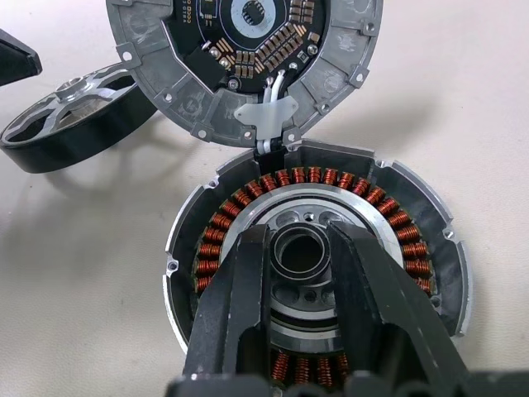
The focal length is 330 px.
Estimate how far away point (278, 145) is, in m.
0.12
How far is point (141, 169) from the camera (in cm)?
16.3
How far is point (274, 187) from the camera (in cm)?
12.1
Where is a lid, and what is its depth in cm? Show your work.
Location: (245, 74)
Opposite edges: (133, 76), (366, 76)
Apparent span = 366 - 133 = 233 px
Actual span: about 8.1 cm
Distance = focal length * actual span / apparent span = 330 * 8.1 / 233 = 11.5 cm
